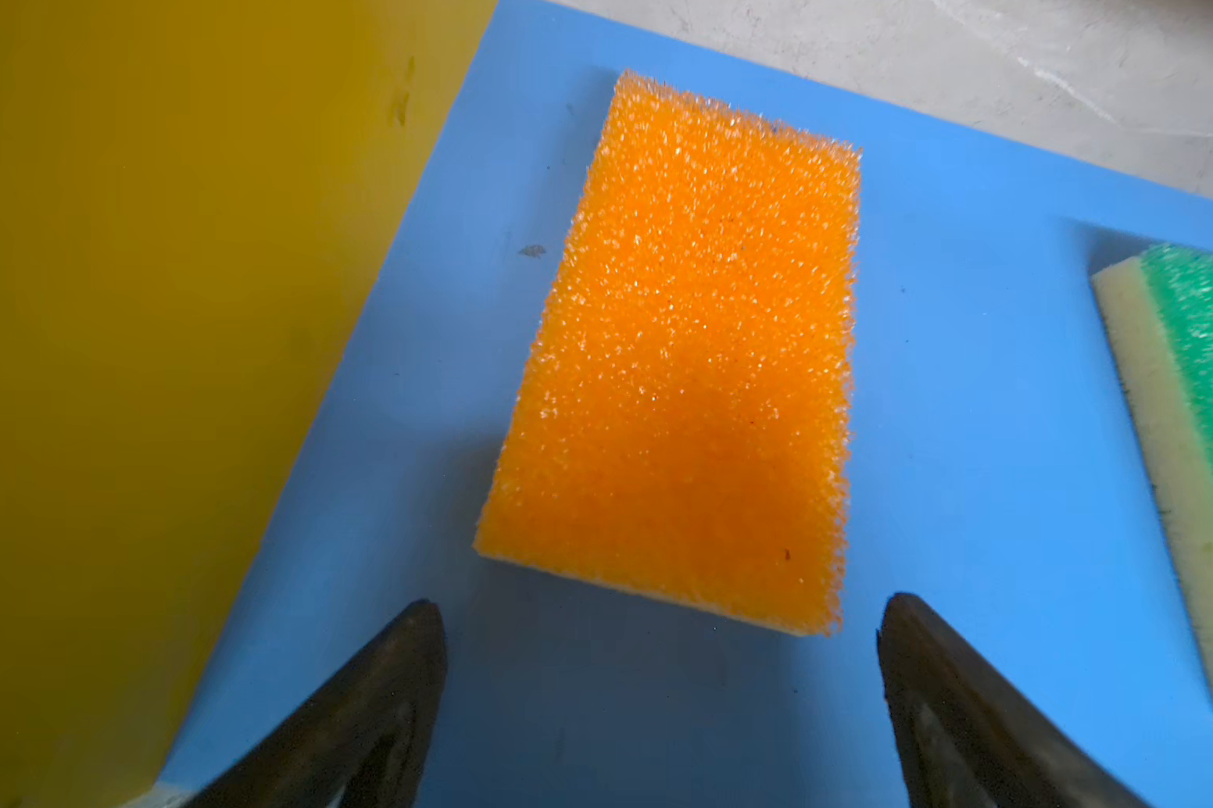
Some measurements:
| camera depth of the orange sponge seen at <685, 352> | 112mm |
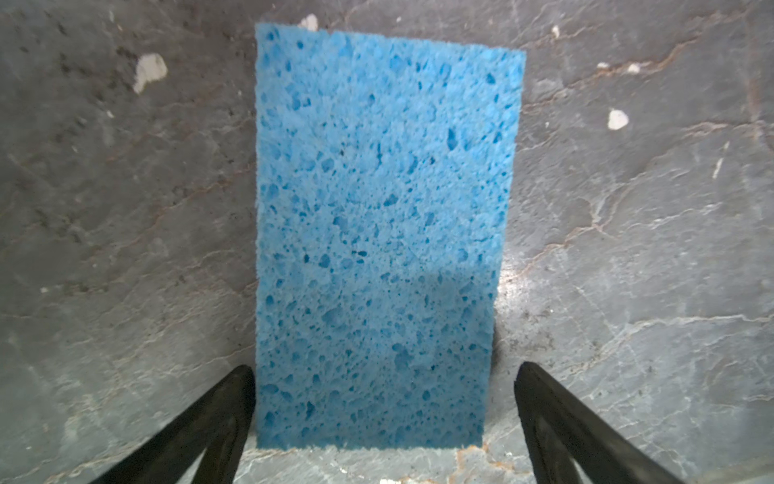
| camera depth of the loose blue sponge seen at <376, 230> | 81mm |
